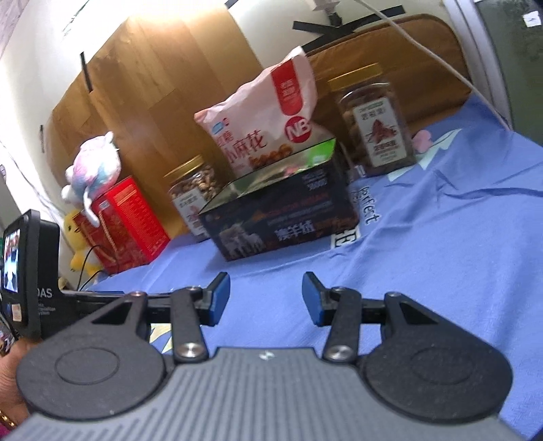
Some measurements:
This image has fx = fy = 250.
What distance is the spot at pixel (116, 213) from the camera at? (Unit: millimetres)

478 millimetres

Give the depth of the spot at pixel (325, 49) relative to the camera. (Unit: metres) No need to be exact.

0.36 metres

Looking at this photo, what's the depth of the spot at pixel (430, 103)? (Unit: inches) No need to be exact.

14 inches

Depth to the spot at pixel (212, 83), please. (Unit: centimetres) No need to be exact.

43 centimetres

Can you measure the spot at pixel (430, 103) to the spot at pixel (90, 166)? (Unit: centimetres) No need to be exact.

69 centimetres

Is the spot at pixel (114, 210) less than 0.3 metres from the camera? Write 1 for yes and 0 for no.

0

